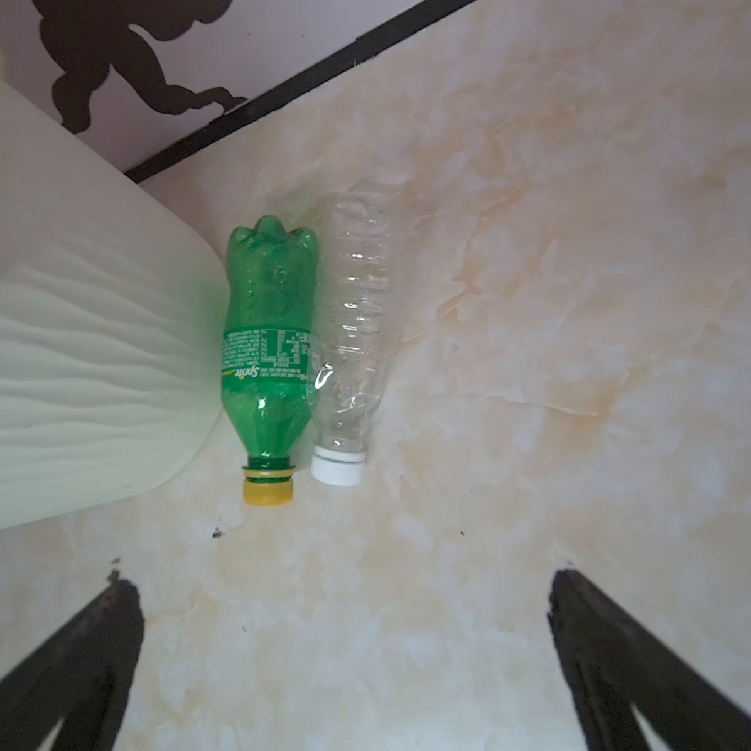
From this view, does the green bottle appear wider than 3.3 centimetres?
Yes.
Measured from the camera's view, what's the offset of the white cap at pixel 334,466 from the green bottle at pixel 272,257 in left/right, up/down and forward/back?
Right: 3.8 centimetres, down: 11.4 centimetres, back: 1.1 centimetres.
